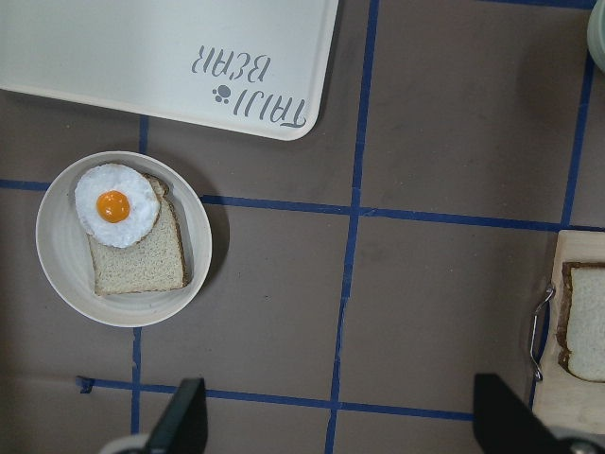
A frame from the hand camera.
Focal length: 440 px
Up or down: which image direction moves the gripper toward the fried egg? Answer: Up
With the fried egg as the goal, is the required motion of the bread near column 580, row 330 to the left or to the right in the image? Answer: Left
In this photo, which way must the bread travel vertically to reach the fried egg: up or down? Answer: Up
Does a forward move of 0.68 meters take the gripper's fingertips past the bread? Yes or no? Answer: Yes
